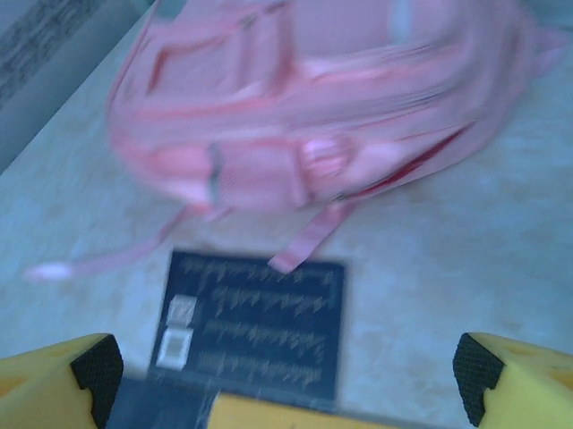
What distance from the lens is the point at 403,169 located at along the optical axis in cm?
33.9

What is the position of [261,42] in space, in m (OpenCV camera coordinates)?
(-0.024, -0.173, 0.344)

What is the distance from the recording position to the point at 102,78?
0.616 m

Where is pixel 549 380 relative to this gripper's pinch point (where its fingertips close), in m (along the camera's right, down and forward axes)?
(0.049, -0.005, -0.028)

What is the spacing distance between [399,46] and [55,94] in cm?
62.9

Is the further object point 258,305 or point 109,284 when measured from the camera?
point 109,284

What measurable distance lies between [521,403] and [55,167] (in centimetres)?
62.7

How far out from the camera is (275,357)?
1.042ft

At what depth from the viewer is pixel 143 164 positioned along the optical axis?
347 millimetres

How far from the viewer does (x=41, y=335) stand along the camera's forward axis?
1.318ft

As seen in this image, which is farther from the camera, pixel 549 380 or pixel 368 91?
pixel 368 91

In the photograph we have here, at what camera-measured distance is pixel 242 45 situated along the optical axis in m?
0.353

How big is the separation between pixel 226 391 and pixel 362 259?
175mm

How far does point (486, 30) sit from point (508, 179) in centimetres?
14.4

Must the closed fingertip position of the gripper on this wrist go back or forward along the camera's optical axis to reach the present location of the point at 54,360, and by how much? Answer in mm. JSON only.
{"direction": "back", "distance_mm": 19}

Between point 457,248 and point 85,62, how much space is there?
725 millimetres

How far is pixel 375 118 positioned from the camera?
12.22 inches

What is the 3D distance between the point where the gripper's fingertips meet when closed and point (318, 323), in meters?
0.238

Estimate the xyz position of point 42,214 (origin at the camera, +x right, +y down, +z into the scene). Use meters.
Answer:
(-0.346, -0.005, 0.494)

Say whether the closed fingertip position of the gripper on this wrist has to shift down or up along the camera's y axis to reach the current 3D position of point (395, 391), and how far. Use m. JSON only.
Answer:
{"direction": "down", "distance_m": 0.108}

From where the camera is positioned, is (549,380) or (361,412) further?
(361,412)

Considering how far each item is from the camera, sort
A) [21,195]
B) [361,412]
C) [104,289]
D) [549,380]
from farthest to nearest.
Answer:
[21,195] → [104,289] → [361,412] → [549,380]

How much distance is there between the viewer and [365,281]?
33.6 cm

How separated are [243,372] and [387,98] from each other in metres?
0.276

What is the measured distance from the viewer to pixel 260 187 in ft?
1.098

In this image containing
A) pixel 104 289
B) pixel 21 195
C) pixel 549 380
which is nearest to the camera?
pixel 549 380

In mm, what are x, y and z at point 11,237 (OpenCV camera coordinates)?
(-388, 27, 490)
